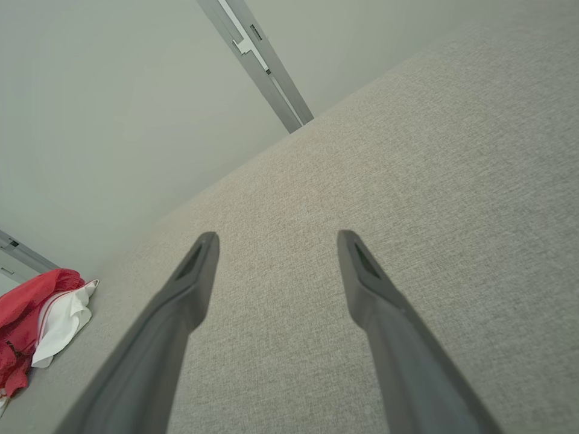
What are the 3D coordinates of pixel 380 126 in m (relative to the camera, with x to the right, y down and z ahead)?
(0.095, -0.095, 0.319)

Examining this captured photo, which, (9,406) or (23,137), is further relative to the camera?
(23,137)

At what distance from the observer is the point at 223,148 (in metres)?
0.801

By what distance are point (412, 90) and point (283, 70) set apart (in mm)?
441

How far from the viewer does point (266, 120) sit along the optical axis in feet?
2.506

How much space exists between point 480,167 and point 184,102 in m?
0.689

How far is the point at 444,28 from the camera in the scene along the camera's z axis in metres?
0.659

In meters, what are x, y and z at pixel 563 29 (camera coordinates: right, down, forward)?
(0.245, -0.168, 0.267)

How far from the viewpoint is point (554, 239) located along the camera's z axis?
0.166 m

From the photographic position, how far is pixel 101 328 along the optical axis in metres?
0.376

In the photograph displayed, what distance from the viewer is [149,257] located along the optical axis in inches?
17.16

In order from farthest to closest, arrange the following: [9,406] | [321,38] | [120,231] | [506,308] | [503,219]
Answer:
[120,231], [321,38], [9,406], [503,219], [506,308]

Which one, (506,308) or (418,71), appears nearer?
(506,308)

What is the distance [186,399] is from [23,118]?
0.880m

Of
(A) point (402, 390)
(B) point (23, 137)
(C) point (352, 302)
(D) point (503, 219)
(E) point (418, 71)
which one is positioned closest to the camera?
(A) point (402, 390)

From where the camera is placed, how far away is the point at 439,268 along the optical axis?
0.188m

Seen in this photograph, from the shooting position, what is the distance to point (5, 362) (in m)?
0.387

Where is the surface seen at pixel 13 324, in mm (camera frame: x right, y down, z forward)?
(-418, 164, 408)

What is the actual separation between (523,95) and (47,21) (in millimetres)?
867

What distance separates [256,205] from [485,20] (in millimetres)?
355

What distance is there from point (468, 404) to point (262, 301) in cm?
19.8

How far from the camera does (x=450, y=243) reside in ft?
0.636

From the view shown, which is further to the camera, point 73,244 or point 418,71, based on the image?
point 73,244
